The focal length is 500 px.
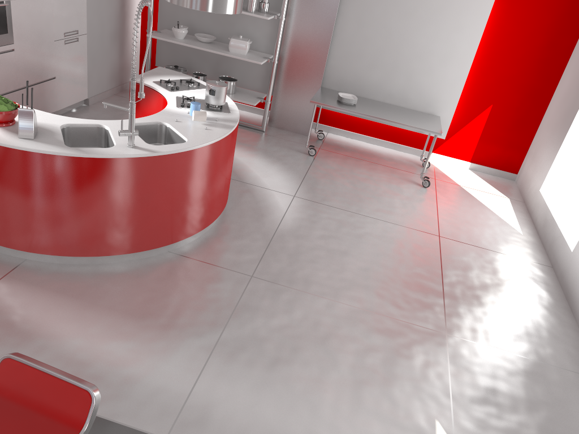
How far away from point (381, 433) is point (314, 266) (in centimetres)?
156

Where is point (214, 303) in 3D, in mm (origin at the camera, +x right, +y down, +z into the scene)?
(-521, 600, 3489)

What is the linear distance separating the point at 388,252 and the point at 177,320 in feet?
6.83

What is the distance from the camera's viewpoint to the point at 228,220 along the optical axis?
4486mm

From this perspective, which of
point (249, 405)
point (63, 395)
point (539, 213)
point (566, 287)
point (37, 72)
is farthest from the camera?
point (539, 213)

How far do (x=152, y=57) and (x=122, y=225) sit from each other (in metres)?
4.40

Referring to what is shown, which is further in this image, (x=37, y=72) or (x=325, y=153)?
(x=325, y=153)

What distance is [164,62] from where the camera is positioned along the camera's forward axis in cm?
681

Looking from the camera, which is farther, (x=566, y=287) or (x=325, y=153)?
(x=325, y=153)

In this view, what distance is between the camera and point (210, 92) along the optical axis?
13.9 feet

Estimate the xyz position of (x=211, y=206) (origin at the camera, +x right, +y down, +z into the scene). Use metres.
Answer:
(-0.63, -0.09, 4.08)

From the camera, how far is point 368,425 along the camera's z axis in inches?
112

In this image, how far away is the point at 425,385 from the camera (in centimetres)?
319

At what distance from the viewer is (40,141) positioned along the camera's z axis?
3175mm

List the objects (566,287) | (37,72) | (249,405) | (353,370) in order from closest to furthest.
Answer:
1. (249,405)
2. (353,370)
3. (566,287)
4. (37,72)

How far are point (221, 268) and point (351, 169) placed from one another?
8.90 feet

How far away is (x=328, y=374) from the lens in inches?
123

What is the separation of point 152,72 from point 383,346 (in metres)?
3.40

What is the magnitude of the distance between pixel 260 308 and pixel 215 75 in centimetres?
417

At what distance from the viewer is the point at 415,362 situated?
3351mm

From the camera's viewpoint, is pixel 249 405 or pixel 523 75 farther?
pixel 523 75

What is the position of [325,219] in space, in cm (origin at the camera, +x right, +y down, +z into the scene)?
(35, 2, 483)

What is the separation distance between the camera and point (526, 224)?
560cm
